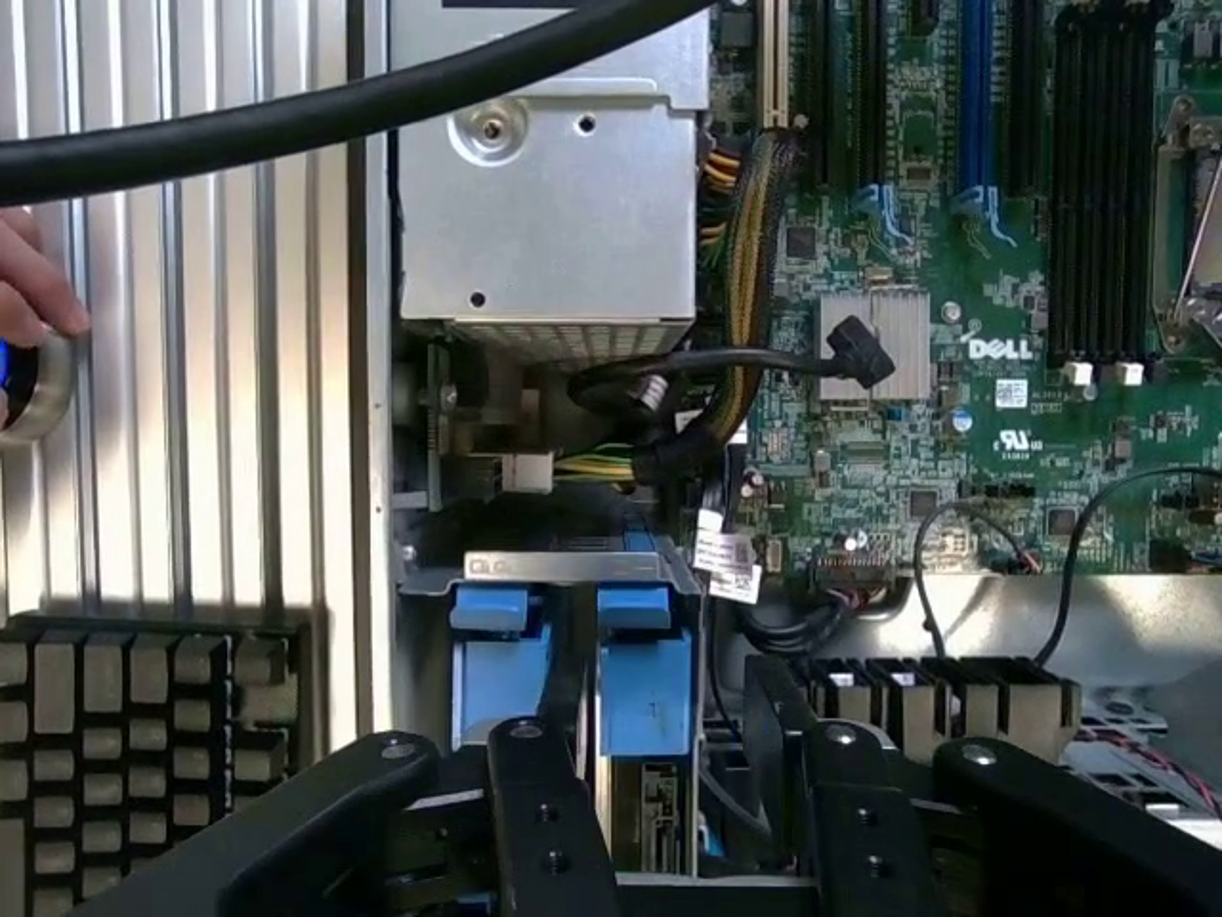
- Any idea how wide the blue bracket at [642, 677] is? Use centimetres.
- 2.1 centimetres.
- Say the depth of the motherboard.
A. 46.7 centimetres B. 72.0 centimetres C. 30.3 centimetres
- C
- What's the camera depth reading for the blue bracket at [642, 677]?
A. 6.0 centimetres B. 10.2 centimetres C. 17.3 centimetres
- C
- Length of the straight line joining the blue bracket at [642, 677] and the motherboard at [1003, 195]?
A. 12.2 centimetres B. 25.5 centimetres C. 8.4 centimetres D. 17.7 centimetres
- B
